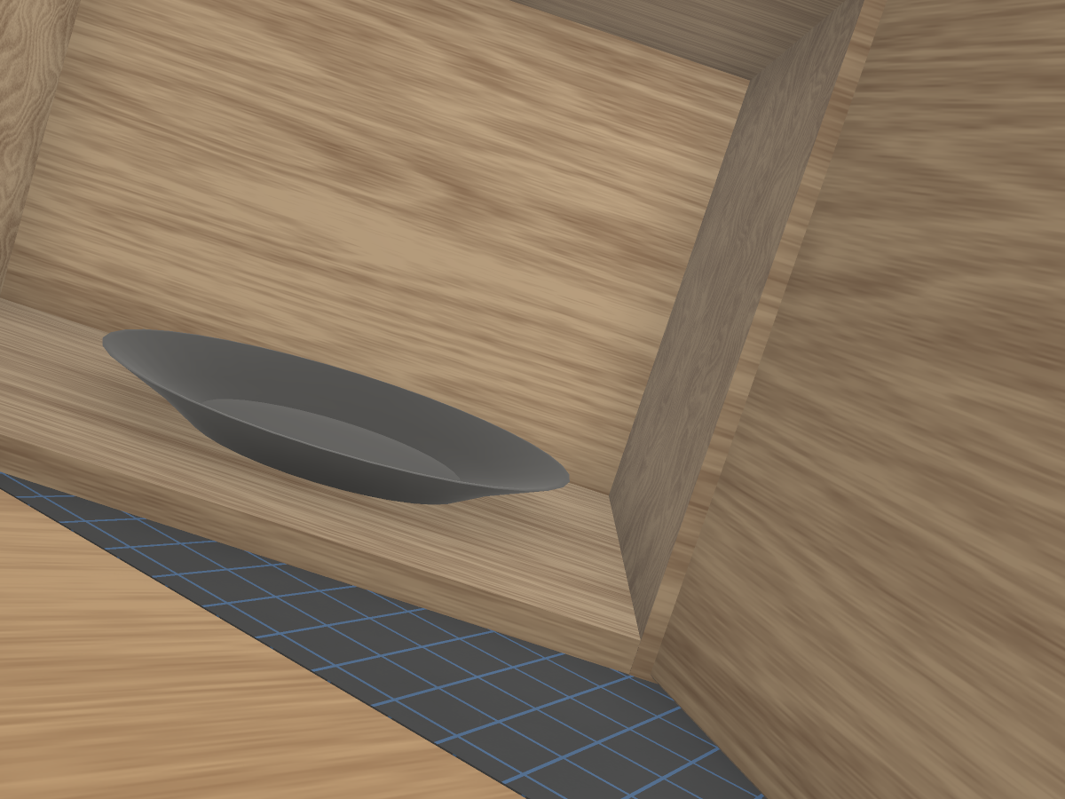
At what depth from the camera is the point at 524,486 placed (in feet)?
1.853

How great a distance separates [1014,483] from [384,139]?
45.1cm

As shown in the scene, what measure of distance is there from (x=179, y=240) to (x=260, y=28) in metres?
0.122

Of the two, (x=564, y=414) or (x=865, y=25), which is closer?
(x=865, y=25)

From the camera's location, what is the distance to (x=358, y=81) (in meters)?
0.676

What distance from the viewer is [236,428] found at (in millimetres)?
484

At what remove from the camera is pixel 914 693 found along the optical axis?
0.321m

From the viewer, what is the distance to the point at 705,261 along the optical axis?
2.009 feet

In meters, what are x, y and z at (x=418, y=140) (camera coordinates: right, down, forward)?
(-0.061, -0.139, 0.680)

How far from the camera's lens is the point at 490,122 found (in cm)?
67.8

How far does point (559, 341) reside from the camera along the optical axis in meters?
0.691

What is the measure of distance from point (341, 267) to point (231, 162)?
0.082m

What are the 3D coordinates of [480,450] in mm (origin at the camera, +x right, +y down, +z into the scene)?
(-26, 26, 633)

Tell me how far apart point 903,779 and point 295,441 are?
0.825 feet

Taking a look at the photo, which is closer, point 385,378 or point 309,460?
point 309,460

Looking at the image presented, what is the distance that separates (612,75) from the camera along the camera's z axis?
67.4 centimetres

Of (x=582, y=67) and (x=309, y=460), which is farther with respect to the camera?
(x=582, y=67)

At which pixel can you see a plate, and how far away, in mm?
(333, 422), 631 mm
